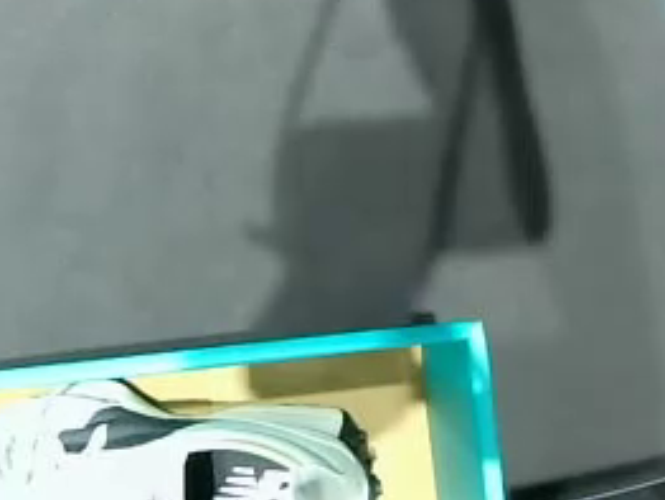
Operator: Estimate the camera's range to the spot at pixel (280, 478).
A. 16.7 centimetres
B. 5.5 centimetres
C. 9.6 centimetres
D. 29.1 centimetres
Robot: D
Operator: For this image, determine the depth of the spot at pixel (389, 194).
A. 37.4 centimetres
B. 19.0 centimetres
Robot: A
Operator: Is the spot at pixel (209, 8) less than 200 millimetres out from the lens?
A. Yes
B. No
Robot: B
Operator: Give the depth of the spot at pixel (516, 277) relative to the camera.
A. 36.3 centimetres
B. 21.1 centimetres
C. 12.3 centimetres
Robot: A
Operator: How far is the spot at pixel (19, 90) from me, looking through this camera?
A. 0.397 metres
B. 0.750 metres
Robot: A
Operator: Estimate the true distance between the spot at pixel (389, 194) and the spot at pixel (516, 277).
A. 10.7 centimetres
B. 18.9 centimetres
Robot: A
